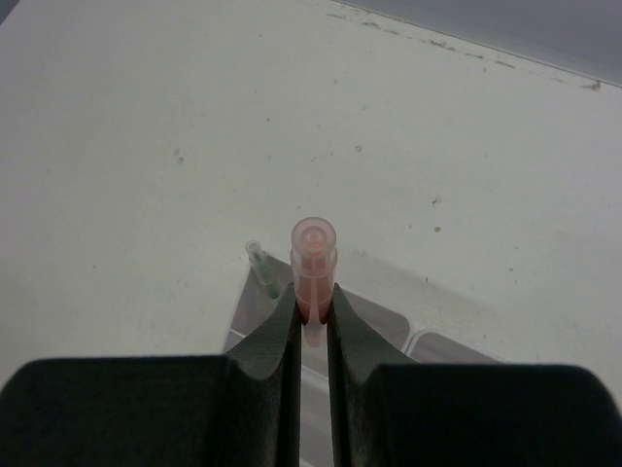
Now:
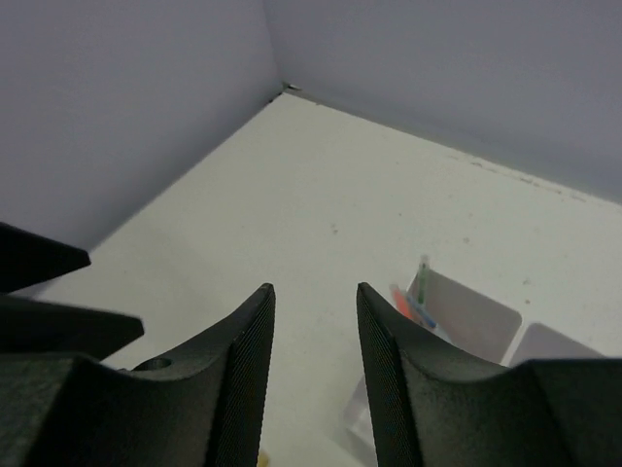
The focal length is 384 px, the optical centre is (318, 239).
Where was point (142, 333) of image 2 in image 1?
moved
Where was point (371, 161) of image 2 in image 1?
[223, 38]
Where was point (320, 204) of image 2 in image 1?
[154, 119]
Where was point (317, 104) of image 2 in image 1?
out of view
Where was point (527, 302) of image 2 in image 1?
[437, 229]
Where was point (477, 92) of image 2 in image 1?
out of view
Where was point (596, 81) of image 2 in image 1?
out of view
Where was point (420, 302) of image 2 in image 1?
[268, 300]
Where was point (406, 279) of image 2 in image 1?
[281, 220]
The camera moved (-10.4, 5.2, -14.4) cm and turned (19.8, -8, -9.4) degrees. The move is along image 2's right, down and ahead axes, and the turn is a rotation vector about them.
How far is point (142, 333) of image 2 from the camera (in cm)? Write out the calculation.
Same point in image 1: it moved, so can't triangulate
Estimated depth ≈ 21.2 cm
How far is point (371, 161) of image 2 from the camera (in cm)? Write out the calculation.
Same point in image 1: (223, 38)
Lens distortion: small
Corrected for the turn = (223, 38) rotated by (-19.8, 8, 9.4) degrees = (305, 181)
Disparity in x = 305 - 371 = -66 px
Pixels from centre = 305 - 318 = -13 px
Depth = (focal length × move right - pixels from centre × move ahead) / disparity = (384 × (-10.4) - (-13) × (-14.4)) / (-66) = (-3993.6 - 187.2) / (-66) = -4180.8 / (-66) = 63.3 cm
